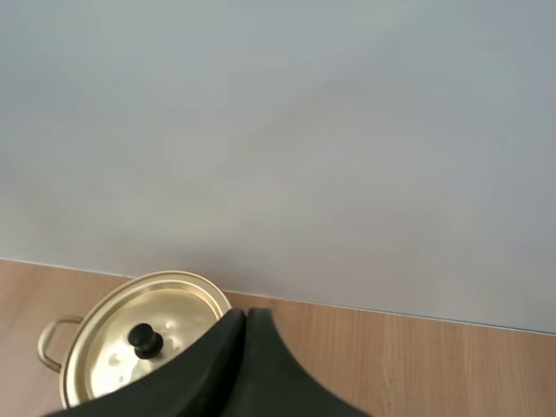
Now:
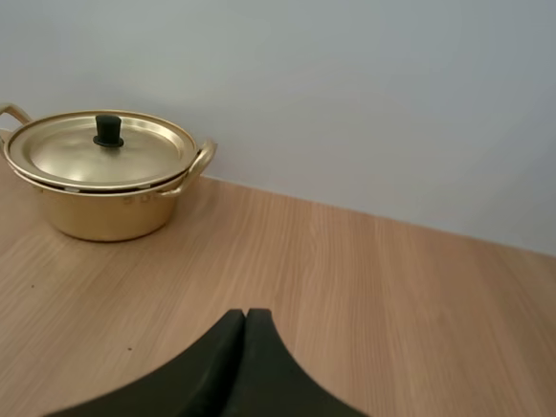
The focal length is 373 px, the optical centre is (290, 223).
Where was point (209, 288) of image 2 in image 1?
out of view
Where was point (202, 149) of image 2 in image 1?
hidden
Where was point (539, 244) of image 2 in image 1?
out of view
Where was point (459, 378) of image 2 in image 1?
out of view
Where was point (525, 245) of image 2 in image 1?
out of view
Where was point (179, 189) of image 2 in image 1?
hidden
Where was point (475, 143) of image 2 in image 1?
out of view
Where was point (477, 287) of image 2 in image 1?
out of view
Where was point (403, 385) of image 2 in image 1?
out of view
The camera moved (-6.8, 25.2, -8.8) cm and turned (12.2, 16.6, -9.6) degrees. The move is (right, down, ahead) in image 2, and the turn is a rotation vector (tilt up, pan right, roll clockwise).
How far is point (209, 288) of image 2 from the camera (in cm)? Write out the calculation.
In image 1: out of view, so can't triangulate
Depth by eye ≈ 32.4 cm
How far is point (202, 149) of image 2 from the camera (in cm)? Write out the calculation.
In image 1: hidden, so can't triangulate
Depth by eye ≈ 35.9 cm
